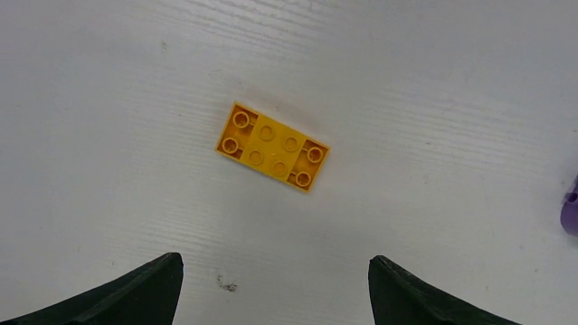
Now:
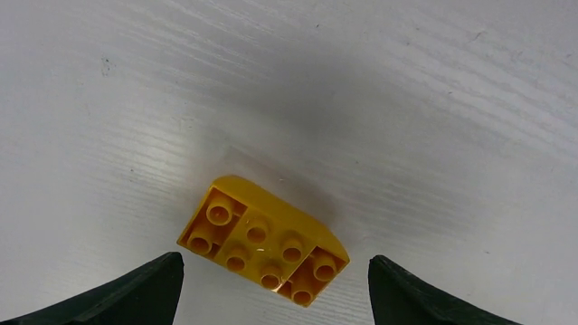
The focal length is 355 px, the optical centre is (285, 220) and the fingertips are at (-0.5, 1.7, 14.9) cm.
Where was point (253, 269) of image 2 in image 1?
[267, 163]
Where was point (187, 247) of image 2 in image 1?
[222, 150]
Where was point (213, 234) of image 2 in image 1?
[238, 135]
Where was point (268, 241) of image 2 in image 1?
[274, 139]
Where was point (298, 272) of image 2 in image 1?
[298, 160]
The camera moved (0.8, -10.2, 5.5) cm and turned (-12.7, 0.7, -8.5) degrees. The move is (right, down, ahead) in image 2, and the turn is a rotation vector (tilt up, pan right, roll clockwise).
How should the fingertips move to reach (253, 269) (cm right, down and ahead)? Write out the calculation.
Same point in image 1: (267, 163)
Lens distortion: small
With the camera's turn undone = (267, 163) rotated by (12.7, -0.7, 8.5) degrees = (277, 76)
Shift in y = 76 - 269 = -193 px
Pixels from centre = 76 - 220 = -144 px
Depth = (focal length · move down - pixels from centre · move ahead) / shift = (355 · (-10.2) - (-144) · 5.5) / (-193) = (-3621 - (-792)) / (-193) = -2829 / (-193) = 14.7 cm
Right of the camera = (x - centre x) · depth / focal length = (253 - 285) · 14.7 / 355 = -1.3 cm
Down from the camera = (y - centre y) · depth / focal length = (269 - 220) · 14.7 / 355 = 2.0 cm
From the fingertips = (right, down, depth) - fingertips = (-1.3, 2.0, 14.7) - (-0.5, 1.7, 14.9) = (-0.8, 0.3, -0.2) cm
Between the fingers? yes
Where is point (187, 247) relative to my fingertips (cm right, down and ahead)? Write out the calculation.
Same point in image 1: (222, 150)
Lens distortion: small
With the camera's turn undone = (222, 150) rotated by (12.7, -0.7, 8.5) degrees = (231, 53)
Shift in y = 53 - 247 = -194 px
Pixels from centre = 53 - 220 = -167 px
Depth = (focal length · move down - pixels from centre · move ahead) / shift = (355 · (-10.2) - (-167) · 5.5) / (-194) = (-3621 - (-918.5)) / (-194) = -2702.5 / (-194) = 13.9 cm
Right of the camera = (x - centre x) · depth / focal length = (187 - 285) · 13.9 / 355 = -3.8 cm
Down from the camera = (y - centre y) · depth / focal length = (247 - 220) · 13.9 / 355 = 1.1 cm
From the fingertips = (right, down, depth) - fingertips = (-3.8, 1.1, 13.9) - (-0.5, 1.7, 14.9) = (-3.3, -0.6, -1.0) cm
Between the fingers? maybe
